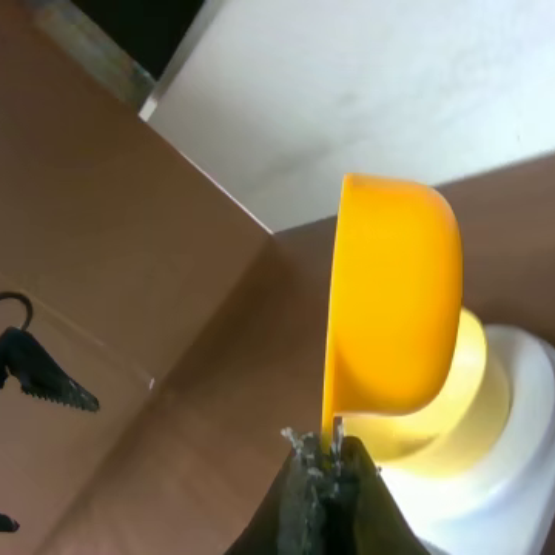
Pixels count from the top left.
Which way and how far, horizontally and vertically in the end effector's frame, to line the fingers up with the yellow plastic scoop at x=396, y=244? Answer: 1.3 cm right, 3.3 cm up
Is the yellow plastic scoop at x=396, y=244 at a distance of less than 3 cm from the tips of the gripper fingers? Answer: no
